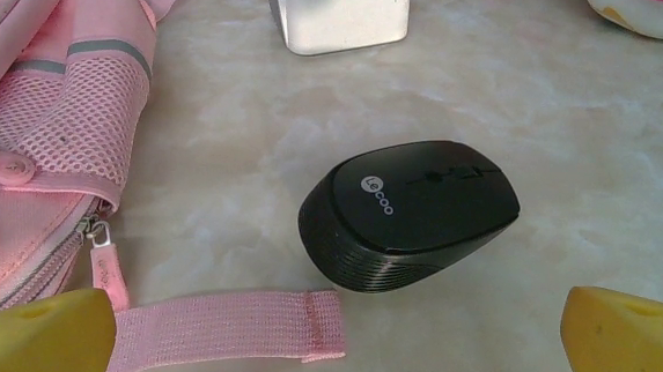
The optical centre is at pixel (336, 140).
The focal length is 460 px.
[request] What is the 3D position of the black mouse relative to the camera, given as x, y, z in mm with axes x forward, y left, z up?
[reply] (180, -28, -28)
